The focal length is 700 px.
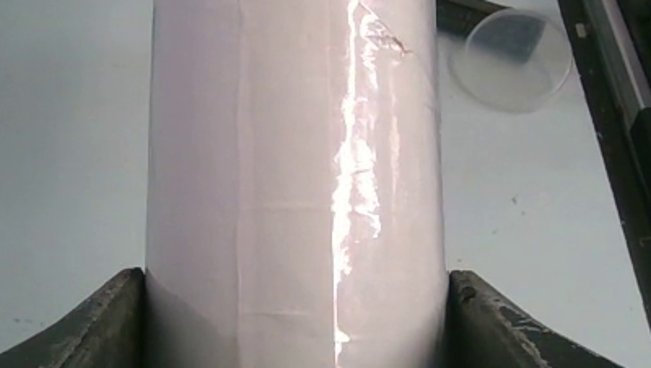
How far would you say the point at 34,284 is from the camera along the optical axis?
33.1 centimetres

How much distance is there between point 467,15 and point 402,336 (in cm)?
36.3

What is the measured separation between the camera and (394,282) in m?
0.119

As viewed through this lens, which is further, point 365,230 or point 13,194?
point 13,194

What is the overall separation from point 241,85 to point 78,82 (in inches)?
12.84

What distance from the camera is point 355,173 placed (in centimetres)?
12.1

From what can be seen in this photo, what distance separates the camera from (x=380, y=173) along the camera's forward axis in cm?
12.3

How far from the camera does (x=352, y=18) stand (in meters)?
0.127

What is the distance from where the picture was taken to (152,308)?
128 mm

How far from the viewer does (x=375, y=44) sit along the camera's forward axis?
128mm

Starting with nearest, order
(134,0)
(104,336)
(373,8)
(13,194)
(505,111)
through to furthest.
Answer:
(104,336) < (373,8) < (13,194) < (505,111) < (134,0)

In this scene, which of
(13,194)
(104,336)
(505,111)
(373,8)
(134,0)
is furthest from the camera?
(134,0)

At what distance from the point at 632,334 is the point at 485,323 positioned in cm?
25.2

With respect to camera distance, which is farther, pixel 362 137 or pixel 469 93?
pixel 469 93

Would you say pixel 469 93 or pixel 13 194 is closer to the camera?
pixel 13 194

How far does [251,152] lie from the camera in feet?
0.395

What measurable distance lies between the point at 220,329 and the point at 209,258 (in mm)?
12

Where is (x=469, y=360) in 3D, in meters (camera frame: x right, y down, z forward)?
(0.025, 0.031, 0.121)

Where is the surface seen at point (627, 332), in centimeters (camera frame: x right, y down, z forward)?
(14.3, 7.1, 33.2)

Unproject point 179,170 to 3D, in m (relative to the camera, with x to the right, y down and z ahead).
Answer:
(-0.026, -0.002, 0.127)

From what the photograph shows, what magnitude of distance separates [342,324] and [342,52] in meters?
0.048

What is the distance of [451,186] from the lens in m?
0.383
